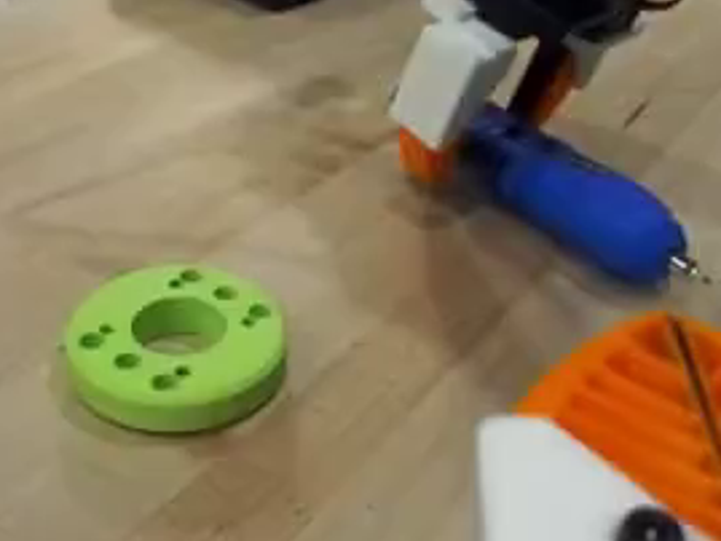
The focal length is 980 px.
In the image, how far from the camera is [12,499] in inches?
13.89

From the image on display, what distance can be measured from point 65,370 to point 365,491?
0.444 feet

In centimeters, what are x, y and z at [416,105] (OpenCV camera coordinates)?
(2.9, -8.3, 49.7)

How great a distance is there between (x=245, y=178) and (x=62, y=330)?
0.15 m

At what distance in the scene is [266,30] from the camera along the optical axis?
2.326 ft

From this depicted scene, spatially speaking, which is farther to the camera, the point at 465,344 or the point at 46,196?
the point at 46,196

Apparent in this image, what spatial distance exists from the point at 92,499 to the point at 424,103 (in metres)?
0.25

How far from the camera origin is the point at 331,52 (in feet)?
2.27

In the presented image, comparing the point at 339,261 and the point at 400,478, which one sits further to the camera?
the point at 339,261

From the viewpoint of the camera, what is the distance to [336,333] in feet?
1.46

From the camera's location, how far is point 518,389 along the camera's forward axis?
42.5 centimetres

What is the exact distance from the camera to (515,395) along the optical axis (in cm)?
42.1

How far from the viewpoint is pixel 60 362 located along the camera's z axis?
41.2 centimetres

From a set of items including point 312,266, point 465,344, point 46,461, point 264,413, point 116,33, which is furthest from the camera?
point 116,33

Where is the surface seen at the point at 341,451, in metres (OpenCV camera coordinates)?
(-0.007, 0.072, 0.385)

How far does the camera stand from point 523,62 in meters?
0.70

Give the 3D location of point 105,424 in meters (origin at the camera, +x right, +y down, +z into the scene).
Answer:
(-0.098, 0.060, 0.385)

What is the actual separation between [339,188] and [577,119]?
0.636ft

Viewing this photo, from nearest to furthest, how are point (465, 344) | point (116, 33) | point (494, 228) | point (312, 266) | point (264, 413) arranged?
point (264, 413)
point (465, 344)
point (312, 266)
point (494, 228)
point (116, 33)

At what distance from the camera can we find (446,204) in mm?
541

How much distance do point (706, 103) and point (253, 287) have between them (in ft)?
1.34

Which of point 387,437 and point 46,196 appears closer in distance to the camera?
point 387,437

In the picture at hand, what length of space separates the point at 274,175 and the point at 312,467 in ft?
0.72
